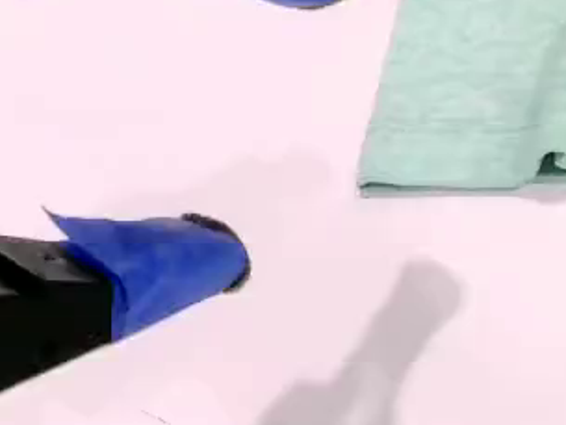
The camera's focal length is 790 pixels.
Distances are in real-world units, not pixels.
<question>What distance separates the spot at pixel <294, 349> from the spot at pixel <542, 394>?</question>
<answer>Looks like 6.3 cm.</answer>
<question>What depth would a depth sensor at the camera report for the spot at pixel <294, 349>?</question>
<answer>Roughly 19.0 cm from the viewpoint.</answer>
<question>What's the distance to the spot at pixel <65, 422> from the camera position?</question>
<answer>That's 23.4 cm.</answer>
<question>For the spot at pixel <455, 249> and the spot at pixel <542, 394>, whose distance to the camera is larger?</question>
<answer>The spot at pixel <455, 249> is the farther one.</answer>
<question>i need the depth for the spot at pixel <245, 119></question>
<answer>Maybe 23.1 cm.</answer>
